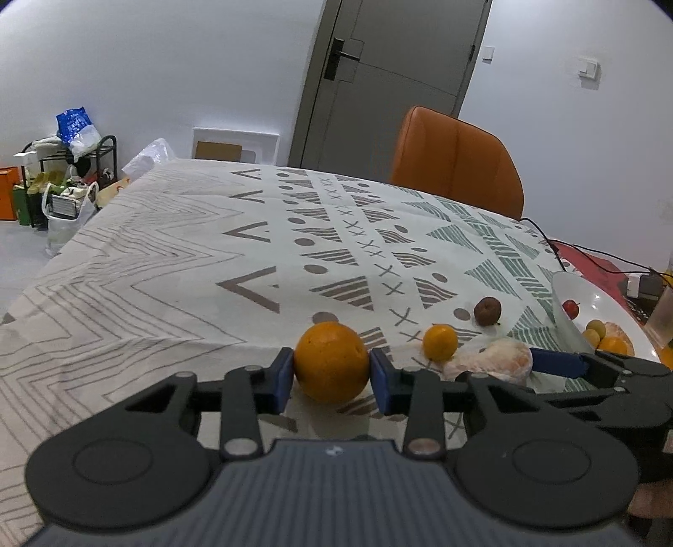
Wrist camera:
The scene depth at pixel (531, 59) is 0.933m.
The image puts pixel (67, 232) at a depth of 1.052m.
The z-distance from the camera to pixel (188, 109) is 1.284m.
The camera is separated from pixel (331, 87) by 1.359m.
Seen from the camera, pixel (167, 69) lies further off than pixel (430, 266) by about 0.826m.
